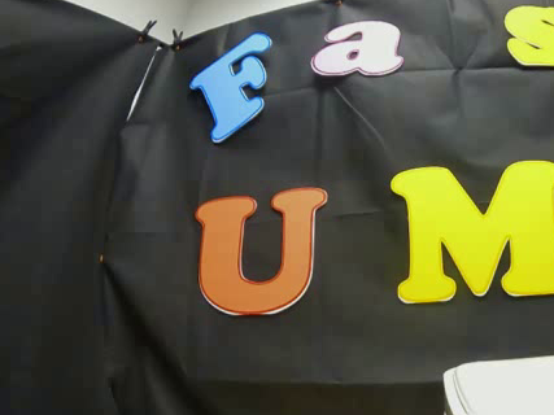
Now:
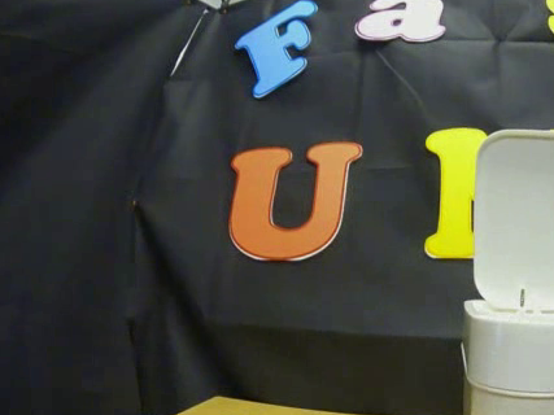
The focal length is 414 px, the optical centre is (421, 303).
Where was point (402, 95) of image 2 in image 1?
[363, 134]
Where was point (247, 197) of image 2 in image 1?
[214, 250]
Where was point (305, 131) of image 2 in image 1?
[268, 177]
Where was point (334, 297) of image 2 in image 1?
[311, 348]
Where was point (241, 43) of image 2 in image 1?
[196, 83]
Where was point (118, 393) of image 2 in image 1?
out of view
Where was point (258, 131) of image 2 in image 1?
[220, 179]
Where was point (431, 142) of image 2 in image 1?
[396, 183]
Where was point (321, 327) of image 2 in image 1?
[302, 378]
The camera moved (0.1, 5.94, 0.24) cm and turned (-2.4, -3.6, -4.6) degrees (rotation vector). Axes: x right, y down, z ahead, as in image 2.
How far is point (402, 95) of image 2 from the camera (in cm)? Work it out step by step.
In image 1: (363, 134)
Lens distortion: too large to triangulate
Depth ≈ 74.1 cm
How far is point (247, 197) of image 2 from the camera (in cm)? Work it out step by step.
In image 1: (214, 250)
Lens distortion: too large to triangulate
Depth ≈ 77.5 cm
